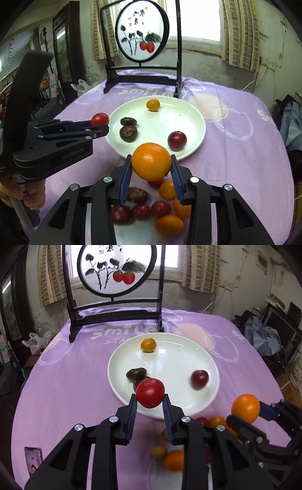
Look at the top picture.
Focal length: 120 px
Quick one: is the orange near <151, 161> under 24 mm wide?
no
